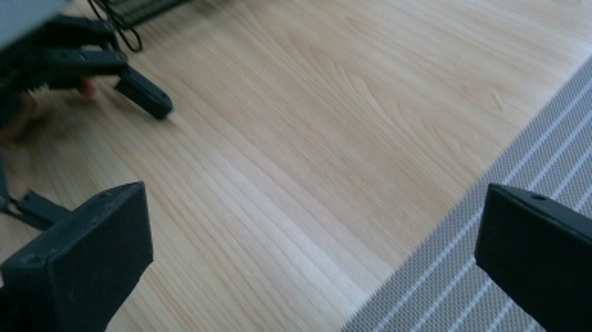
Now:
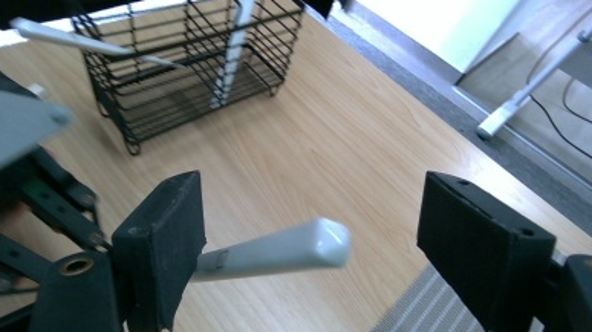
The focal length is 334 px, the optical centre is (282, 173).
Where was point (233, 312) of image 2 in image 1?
[259, 196]
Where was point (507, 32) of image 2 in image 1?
out of view
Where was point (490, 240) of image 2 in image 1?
on the gripper
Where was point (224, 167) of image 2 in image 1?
[239, 49]
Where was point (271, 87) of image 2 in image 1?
out of view
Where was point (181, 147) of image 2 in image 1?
[188, 37]
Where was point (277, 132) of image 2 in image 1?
[302, 6]
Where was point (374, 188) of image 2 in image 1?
[437, 46]
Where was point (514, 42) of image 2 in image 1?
out of view
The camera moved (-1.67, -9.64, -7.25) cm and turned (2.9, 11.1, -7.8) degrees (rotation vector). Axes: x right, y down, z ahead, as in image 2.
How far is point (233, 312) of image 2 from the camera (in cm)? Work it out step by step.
Same point in image 1: (259, 196)
Lens distortion: small
Without the rotation = (259, 196) rotated by (-2.9, -11.1, 7.8) degrees = (188, 206)
Shift in y = 206 - 312 = -106 px
Pixels from centre = 206 - 173 = 33 px
Depth = (focal length × move down - pixels from centre × move ahead) / shift = (334 × (-9.64) - 33 × (-7.25)) / (-106) = (-3219.76 - (-239.25)) / (-106) = -2980.51 / (-106) = 28.1 cm
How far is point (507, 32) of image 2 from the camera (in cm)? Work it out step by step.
Same point in image 1: out of view, so can't triangulate
Estimated depth ≈ 159.0 cm
